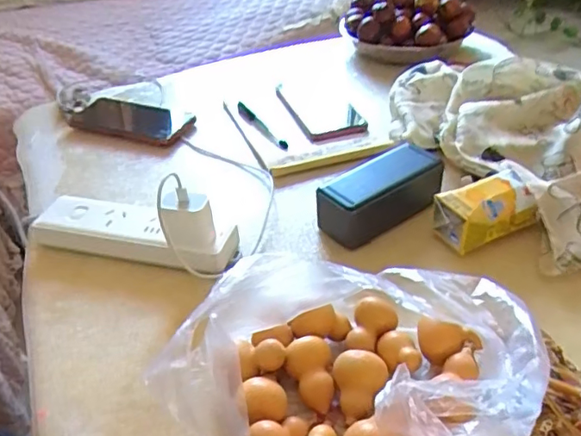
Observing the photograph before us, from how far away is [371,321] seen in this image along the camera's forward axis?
425 millimetres

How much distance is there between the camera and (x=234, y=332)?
0.390 m

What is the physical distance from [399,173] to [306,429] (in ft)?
0.893

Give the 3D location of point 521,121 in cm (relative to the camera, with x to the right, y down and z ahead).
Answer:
(26.3, -11.0, 63.1)

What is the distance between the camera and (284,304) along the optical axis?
1.252 ft

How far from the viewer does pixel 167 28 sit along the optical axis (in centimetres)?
139.7

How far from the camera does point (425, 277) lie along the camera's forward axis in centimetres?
37.2

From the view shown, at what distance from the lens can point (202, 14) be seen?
4.608 feet

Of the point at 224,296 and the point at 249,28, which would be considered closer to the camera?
the point at 224,296

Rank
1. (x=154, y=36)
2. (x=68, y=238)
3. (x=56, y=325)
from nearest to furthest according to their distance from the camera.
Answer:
1. (x=56, y=325)
2. (x=68, y=238)
3. (x=154, y=36)

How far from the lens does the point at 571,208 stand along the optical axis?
50.6 centimetres

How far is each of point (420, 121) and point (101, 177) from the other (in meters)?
0.385

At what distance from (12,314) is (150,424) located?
0.787 meters

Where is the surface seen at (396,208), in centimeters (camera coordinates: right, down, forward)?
(10.3, -1.0, 54.3)

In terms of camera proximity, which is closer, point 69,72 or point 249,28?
point 69,72

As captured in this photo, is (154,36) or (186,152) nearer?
(186,152)

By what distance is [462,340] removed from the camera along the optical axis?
404 millimetres

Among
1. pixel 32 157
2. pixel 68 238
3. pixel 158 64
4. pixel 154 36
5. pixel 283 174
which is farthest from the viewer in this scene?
pixel 154 36

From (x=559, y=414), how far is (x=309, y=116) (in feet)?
2.657

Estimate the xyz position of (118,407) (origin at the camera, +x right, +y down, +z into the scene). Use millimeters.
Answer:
(-126, 139, 408)

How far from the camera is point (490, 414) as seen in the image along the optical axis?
29.1 centimetres

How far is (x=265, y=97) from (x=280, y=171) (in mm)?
357

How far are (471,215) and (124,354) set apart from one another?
1.036 feet
